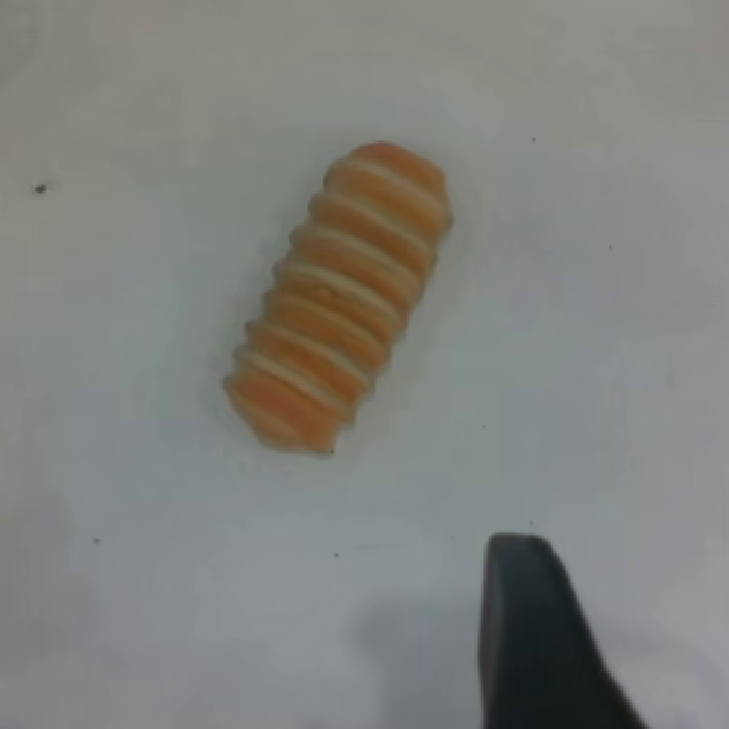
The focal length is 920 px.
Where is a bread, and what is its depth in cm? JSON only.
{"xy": [337, 298], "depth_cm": 39.0}
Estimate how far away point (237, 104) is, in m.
0.462
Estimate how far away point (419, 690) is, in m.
0.391
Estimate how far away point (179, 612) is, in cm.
40.1
